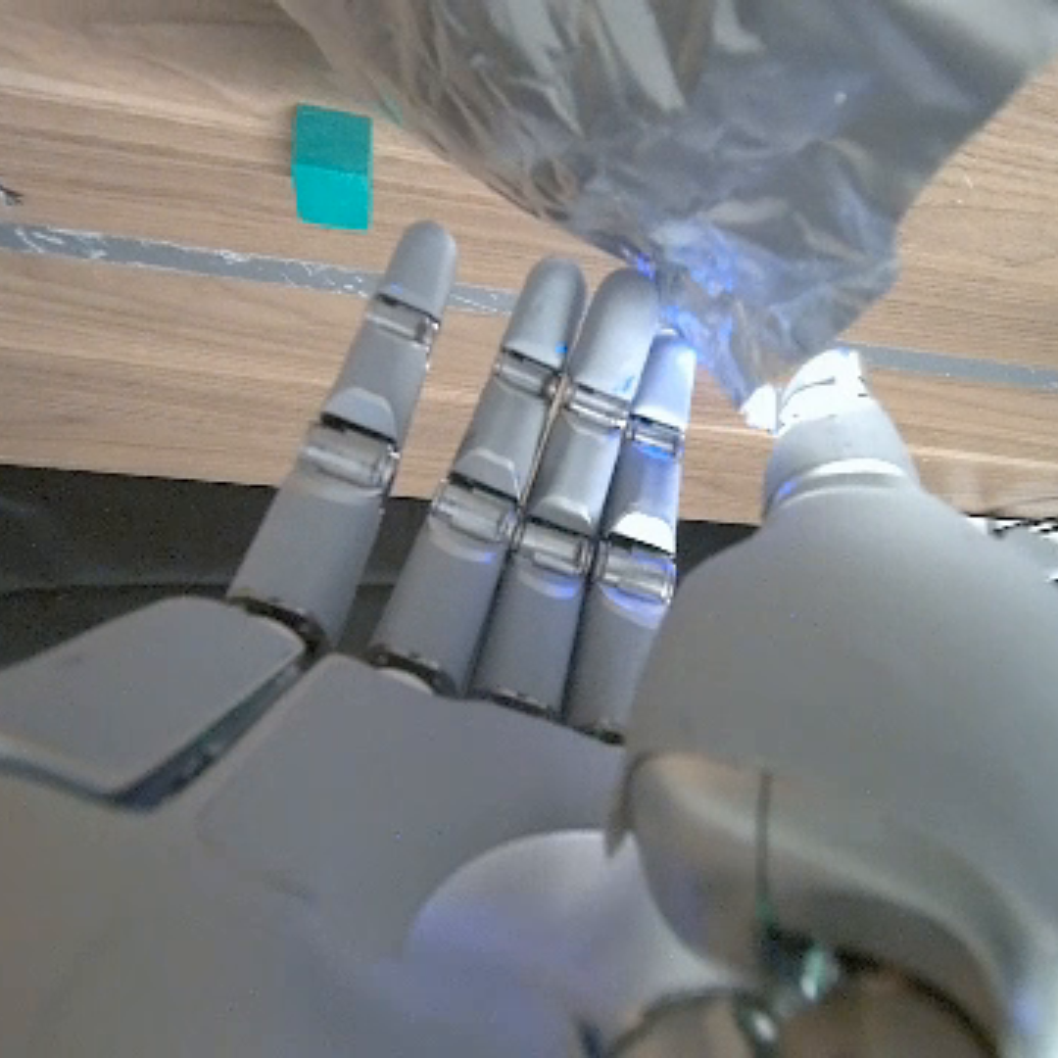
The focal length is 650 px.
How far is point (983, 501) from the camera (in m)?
0.58
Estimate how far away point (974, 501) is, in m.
0.58
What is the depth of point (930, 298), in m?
0.33
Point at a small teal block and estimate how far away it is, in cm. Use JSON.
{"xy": [330, 160], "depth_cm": 22.8}
